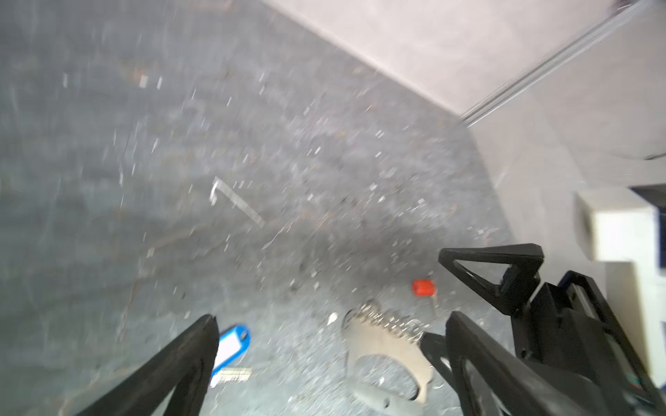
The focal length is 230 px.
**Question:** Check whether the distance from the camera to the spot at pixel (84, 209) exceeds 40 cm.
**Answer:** no

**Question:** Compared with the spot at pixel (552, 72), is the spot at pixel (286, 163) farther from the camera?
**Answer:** no

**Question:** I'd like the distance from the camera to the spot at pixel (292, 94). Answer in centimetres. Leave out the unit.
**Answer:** 37.7

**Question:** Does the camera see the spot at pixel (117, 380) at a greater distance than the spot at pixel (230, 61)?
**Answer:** no

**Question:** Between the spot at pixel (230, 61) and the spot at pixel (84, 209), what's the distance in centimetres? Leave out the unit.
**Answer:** 24.6

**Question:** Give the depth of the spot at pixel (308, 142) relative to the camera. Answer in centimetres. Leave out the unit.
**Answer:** 35.5

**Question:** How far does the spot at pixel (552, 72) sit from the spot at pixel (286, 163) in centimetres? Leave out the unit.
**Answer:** 83.3

